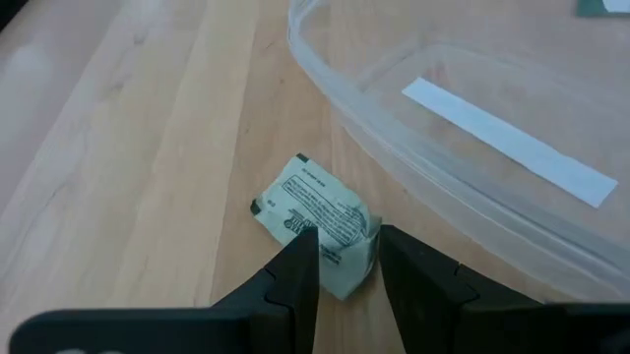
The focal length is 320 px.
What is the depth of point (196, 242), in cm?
13.2
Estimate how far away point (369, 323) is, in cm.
9.9
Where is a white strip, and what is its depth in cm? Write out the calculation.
Location: (554, 166)
Edge pixels: (406, 88), (607, 195)
Size in pixels = sqrt((607 - 406)**2 + (195 - 88)**2) = 228 px
Actual size ~ 8.1 cm
Depth = focal length * actual size / size in pixels = 320 * 8.1 / 228 = 11.4 cm
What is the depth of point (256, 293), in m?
0.062
